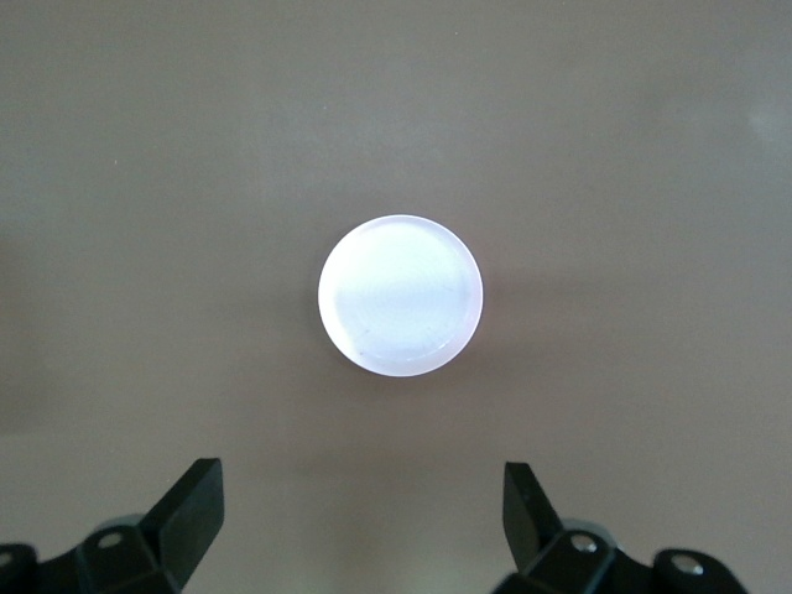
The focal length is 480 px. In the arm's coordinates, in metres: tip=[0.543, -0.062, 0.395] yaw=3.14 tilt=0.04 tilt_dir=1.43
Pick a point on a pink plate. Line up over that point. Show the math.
Pink plate: at (400, 297)
Going straight down, the gripper lands at: (388, 297)
Gap right in the picture ≈ 0.014 m
Gap up in the picture ≈ -0.001 m
Picture right, in the arm's axes = (cos(yaw), sin(yaw)) = (cos(3.14), sin(3.14)) = (-1.000, 0.002)
Picture up, in the arm's axes = (-sin(yaw), cos(yaw)) = (-0.002, -1.000)
Move = gap right × picture right + gap up × picture up = 0.014 × (-1.000, 0.002) + (-0.001) × (-0.002, -1.000) = (-0.014, 0.001) m
Target = tip + move = (0.543, -0.062) + (-0.014, 0.001) = (0.529, -0.061) m
Distance to move = √((-0.014)² + 0.001²) = 0.014 m
Already lined up (within 0.02 m)? 0.014 < 0.02, so yes
